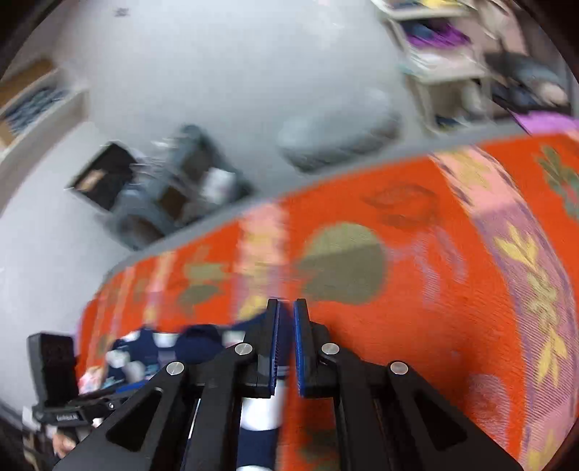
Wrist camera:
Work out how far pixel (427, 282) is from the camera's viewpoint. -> Approximately 11.5 cm.
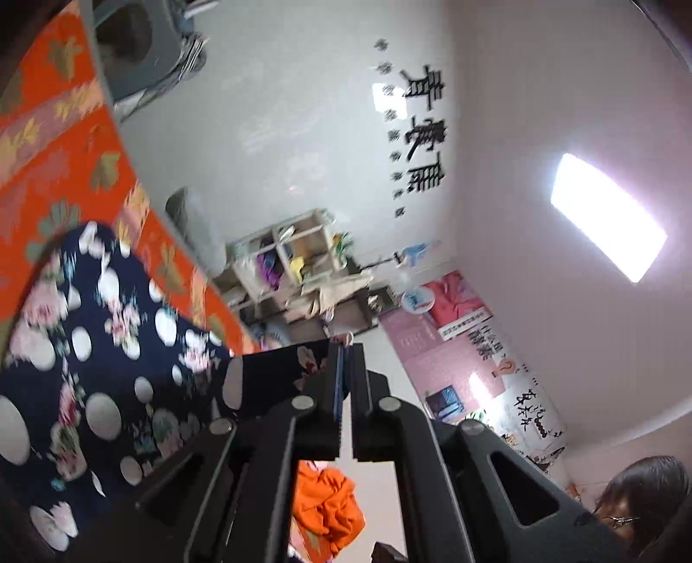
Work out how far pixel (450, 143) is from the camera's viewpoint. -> Approximately 137.7 cm.
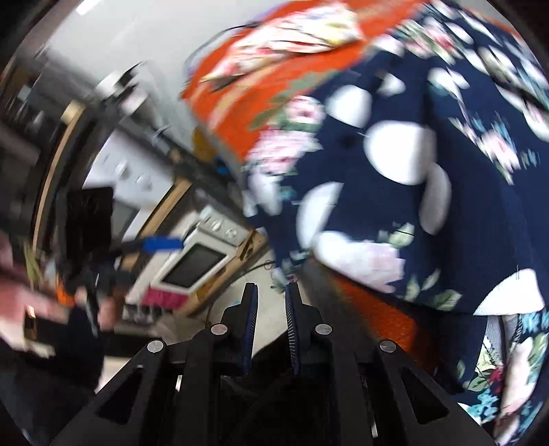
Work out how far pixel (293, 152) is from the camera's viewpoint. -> Approximately 15.4 cm.
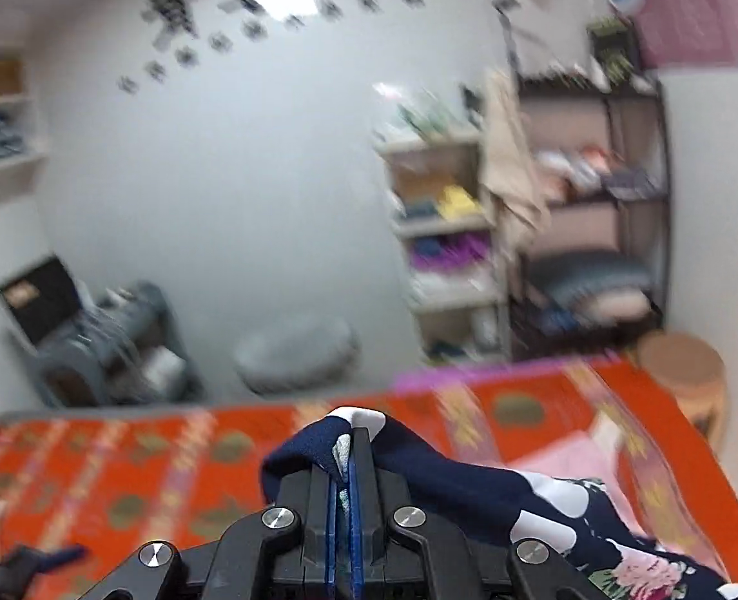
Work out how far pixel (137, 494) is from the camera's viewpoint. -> Approximately 42.7 cm.
